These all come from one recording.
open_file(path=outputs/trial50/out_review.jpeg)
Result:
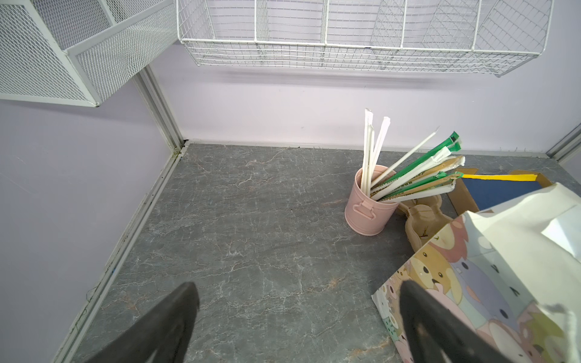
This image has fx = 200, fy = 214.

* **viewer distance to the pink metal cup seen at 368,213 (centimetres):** 39.8
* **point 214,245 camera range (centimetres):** 43.4
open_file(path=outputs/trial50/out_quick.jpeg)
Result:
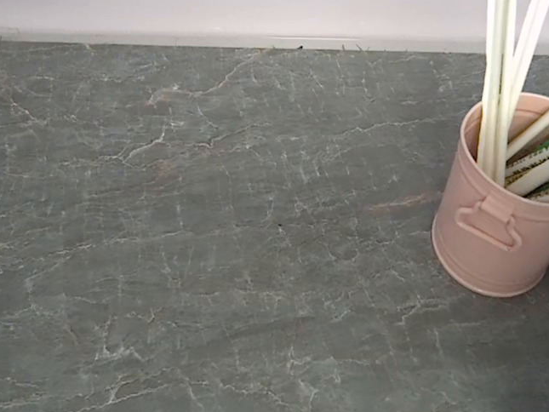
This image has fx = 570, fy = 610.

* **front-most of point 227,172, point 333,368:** point 333,368
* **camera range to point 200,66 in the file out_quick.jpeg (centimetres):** 59.1
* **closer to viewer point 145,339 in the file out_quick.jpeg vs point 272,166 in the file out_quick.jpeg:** point 145,339 in the file out_quick.jpeg
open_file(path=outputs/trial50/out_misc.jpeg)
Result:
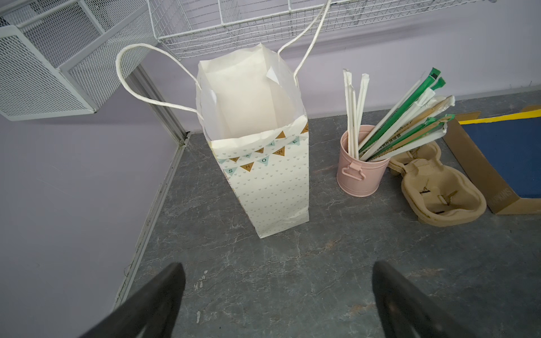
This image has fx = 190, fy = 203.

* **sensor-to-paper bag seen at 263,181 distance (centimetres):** 27.1
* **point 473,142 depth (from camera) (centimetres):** 38.5
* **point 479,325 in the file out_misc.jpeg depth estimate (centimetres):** 27.7
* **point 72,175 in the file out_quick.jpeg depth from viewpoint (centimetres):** 51.8
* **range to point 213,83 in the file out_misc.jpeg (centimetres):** 35.2
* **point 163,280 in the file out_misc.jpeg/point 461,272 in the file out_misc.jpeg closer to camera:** point 163,280 in the file out_misc.jpeg
